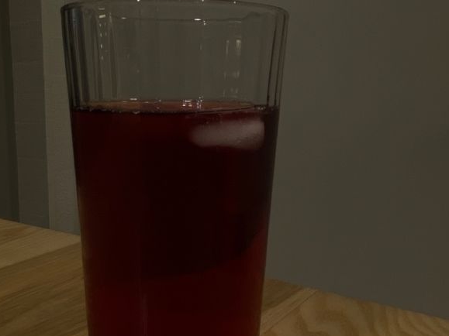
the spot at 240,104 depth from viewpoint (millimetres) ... 315
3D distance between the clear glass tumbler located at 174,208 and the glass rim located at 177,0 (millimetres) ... 71
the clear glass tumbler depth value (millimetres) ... 304
